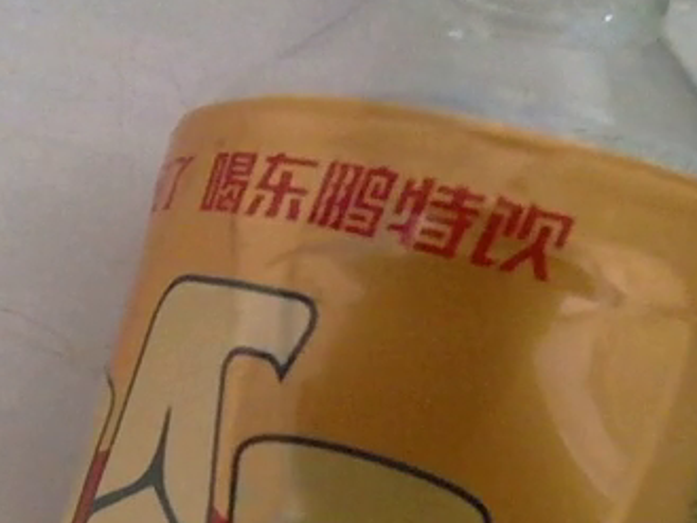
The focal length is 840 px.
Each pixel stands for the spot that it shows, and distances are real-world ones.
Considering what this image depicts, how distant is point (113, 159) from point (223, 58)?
1.8 centimetres

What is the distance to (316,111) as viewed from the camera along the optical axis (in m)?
0.063

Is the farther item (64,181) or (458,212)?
(64,181)

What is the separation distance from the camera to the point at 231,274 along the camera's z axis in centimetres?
6.1

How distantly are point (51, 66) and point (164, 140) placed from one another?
0.050ft

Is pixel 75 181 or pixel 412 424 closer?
pixel 412 424

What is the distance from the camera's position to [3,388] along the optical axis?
3.80 inches

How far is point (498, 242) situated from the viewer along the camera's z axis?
2.21 inches

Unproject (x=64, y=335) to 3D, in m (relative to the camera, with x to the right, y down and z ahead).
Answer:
(-0.034, 0.009, 0.098)

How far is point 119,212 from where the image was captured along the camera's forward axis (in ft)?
0.327

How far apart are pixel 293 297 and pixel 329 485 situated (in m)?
0.013

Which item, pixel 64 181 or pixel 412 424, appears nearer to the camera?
pixel 412 424

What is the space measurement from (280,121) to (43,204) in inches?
1.82

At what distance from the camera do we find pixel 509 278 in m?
0.055

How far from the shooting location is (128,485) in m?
0.063

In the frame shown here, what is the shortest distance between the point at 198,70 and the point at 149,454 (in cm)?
5.4

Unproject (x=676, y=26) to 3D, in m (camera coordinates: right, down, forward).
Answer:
(0.043, -0.031, 0.117)

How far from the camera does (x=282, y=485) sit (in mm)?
55

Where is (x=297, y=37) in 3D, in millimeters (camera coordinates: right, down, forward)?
(-6, -27, 105)

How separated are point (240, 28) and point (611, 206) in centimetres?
6.0

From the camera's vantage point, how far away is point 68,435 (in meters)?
0.099
